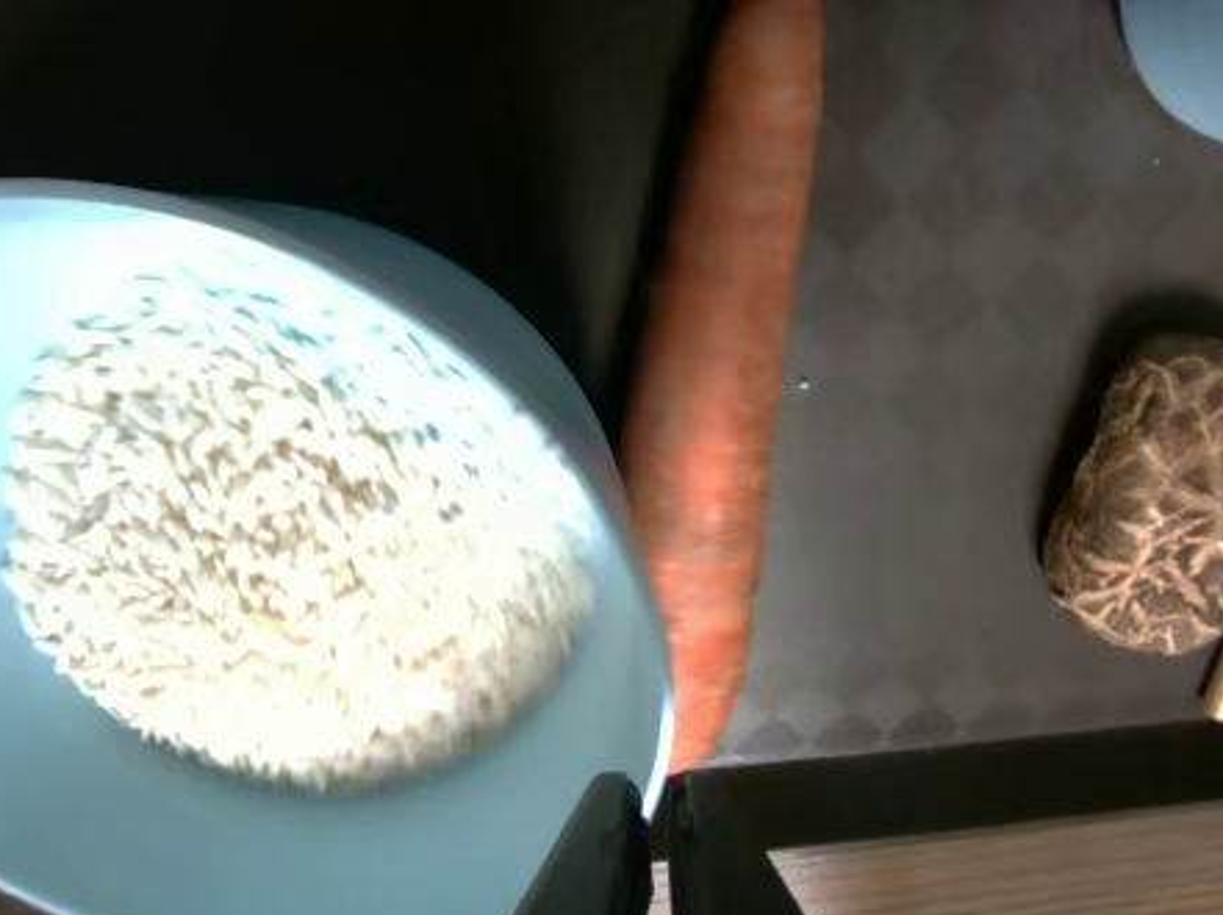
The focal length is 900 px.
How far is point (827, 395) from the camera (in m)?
0.160
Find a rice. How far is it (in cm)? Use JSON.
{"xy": [295, 572], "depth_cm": 13.8}
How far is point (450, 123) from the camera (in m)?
0.133
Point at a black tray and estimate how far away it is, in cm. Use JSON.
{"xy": [461, 120], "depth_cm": 13.3}
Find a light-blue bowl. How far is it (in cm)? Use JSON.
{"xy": [264, 883], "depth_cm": 14.4}
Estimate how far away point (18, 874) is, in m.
0.133
